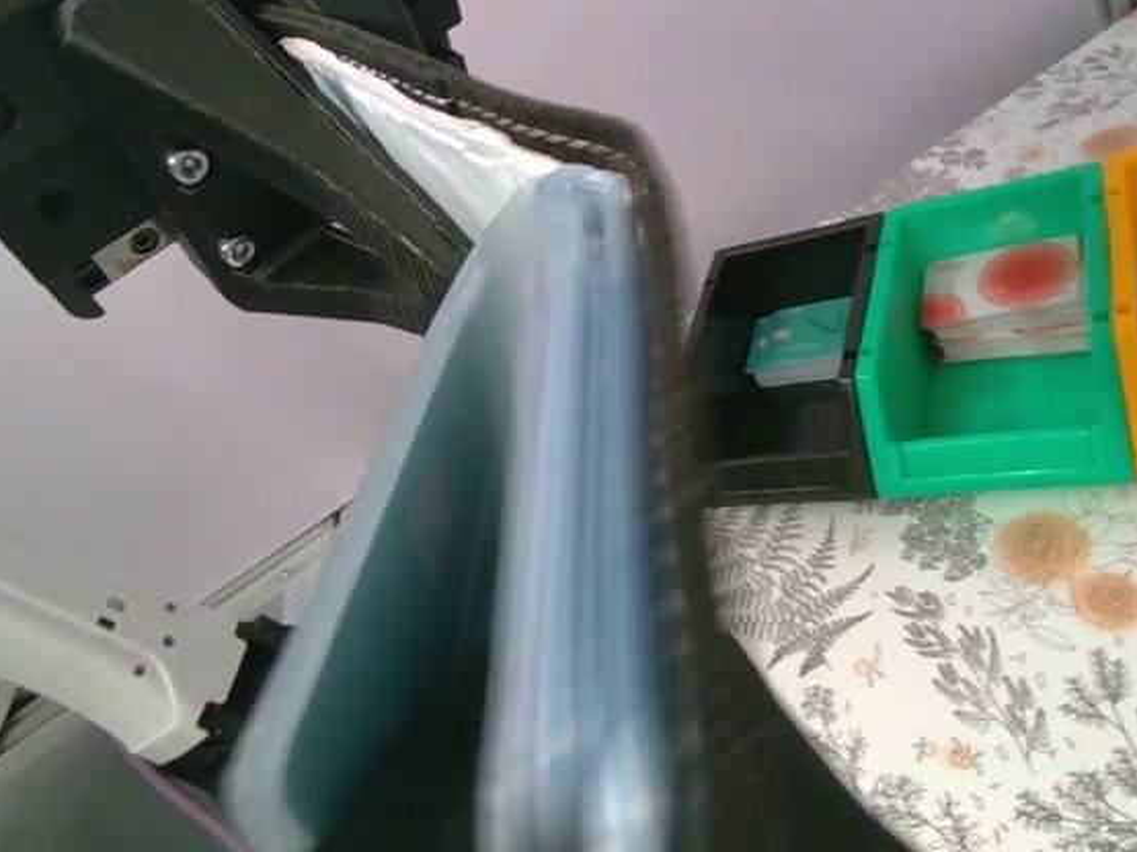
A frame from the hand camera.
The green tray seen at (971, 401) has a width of 11.6 cm.
